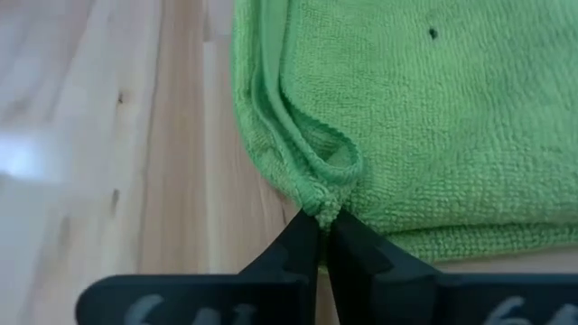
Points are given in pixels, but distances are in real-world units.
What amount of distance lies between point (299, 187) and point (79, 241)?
11.4 centimetres

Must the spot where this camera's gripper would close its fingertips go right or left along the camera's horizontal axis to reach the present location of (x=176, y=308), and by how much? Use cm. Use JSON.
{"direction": "left", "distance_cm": 2.4}

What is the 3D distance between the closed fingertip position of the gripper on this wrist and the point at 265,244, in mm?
25

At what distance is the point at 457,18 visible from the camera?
0.142 meters

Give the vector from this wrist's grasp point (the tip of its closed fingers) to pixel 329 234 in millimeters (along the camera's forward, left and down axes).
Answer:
(-20, -1, 2)

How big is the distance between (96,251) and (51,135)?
4.05 inches

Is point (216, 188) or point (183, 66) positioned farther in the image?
point (183, 66)

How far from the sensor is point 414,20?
148mm

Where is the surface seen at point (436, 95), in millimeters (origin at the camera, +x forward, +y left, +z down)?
(123, -61, -30)

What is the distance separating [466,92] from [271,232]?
0.326 feet

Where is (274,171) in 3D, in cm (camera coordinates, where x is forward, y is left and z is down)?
(11.4, 0.7, 0.2)

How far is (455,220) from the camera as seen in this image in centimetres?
9.8

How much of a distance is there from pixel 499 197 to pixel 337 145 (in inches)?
2.26

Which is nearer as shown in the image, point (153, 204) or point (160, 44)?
point (153, 204)

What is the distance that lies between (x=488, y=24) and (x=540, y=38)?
2.2 centimetres

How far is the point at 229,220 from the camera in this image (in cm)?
12.5

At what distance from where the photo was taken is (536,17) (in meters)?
0.128

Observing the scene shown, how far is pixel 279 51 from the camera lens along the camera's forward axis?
5.70 inches

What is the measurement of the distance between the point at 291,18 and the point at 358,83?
0.058 meters

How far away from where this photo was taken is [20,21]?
0.301 meters

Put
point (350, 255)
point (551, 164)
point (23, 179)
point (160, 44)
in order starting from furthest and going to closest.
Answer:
point (160, 44)
point (23, 179)
point (551, 164)
point (350, 255)

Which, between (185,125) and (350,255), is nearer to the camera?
(350,255)

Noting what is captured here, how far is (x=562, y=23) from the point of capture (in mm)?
124

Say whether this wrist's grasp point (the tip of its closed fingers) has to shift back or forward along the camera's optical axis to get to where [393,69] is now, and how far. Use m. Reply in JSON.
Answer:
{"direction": "forward", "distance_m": 0.026}

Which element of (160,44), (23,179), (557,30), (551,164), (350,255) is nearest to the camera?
(350,255)

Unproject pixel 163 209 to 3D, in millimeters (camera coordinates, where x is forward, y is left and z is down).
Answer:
(136, 60, 21)

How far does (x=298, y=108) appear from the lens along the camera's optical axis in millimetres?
124
